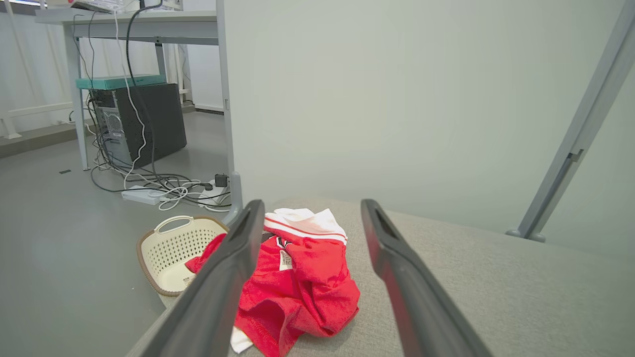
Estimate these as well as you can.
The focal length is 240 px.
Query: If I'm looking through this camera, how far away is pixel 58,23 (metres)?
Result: 0.999 metres.
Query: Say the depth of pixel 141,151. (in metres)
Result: 1.478 metres.
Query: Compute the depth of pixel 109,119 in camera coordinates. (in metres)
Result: 1.328 metres.
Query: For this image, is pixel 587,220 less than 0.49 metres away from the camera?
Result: No.
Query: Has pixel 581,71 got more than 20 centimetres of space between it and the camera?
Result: Yes.
